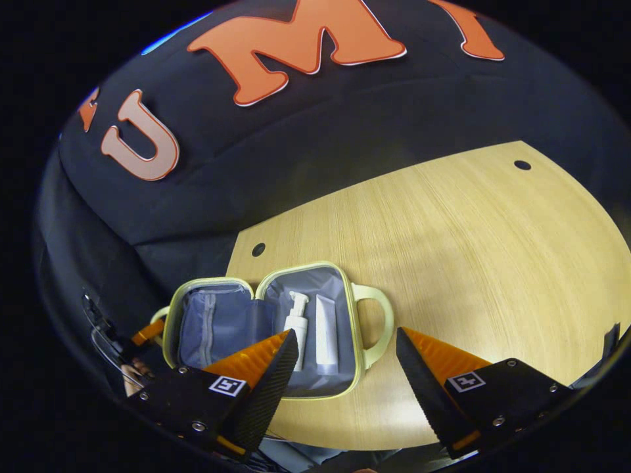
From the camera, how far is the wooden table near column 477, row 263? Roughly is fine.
302mm

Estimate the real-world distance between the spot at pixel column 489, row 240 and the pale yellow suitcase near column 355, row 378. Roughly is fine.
373mm

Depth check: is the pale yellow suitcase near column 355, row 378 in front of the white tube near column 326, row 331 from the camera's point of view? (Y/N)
Y

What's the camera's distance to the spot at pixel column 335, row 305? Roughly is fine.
377mm

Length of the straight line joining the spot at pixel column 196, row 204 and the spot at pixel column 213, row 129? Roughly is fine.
272mm

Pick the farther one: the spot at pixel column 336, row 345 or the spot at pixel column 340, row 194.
the spot at pixel column 340, row 194

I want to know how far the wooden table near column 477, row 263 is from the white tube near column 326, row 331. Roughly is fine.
313mm

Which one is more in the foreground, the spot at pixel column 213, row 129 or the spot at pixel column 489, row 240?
the spot at pixel column 489, row 240

